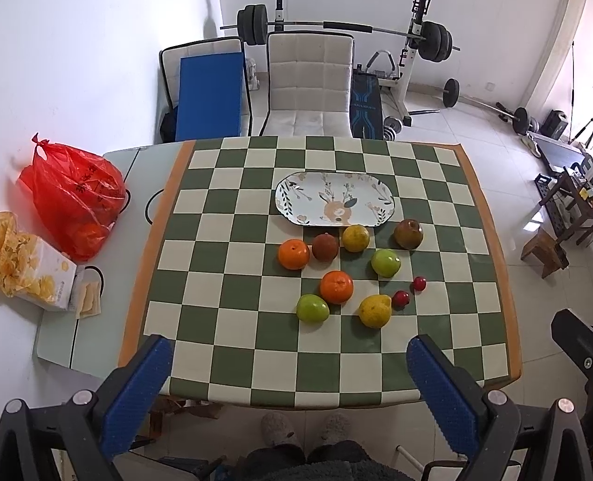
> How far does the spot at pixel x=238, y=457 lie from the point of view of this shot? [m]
0.891 meters
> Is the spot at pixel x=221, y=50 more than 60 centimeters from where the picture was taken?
yep
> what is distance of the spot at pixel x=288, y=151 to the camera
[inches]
29.6 inches
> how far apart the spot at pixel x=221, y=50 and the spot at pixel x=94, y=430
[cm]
136.9 centimeters
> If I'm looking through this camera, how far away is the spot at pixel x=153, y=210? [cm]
65.6 centimeters
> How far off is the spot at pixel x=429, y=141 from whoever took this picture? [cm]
188.2 centimeters
